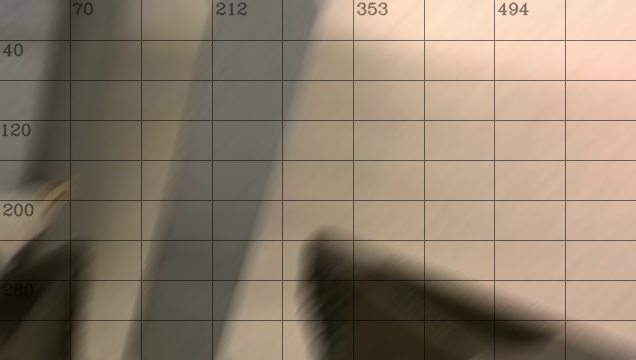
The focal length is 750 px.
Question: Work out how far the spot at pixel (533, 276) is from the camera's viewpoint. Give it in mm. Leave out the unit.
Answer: 226

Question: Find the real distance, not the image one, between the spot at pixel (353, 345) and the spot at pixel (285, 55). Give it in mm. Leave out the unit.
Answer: 50

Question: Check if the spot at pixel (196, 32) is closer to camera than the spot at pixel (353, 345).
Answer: no

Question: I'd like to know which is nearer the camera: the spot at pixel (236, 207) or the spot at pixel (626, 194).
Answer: spot at pixel (236, 207)

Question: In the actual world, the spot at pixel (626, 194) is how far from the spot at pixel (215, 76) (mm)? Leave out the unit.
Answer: 147

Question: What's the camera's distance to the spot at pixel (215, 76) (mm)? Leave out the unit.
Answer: 109

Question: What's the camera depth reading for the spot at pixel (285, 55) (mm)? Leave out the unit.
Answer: 109

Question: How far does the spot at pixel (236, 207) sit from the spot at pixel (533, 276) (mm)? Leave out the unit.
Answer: 133

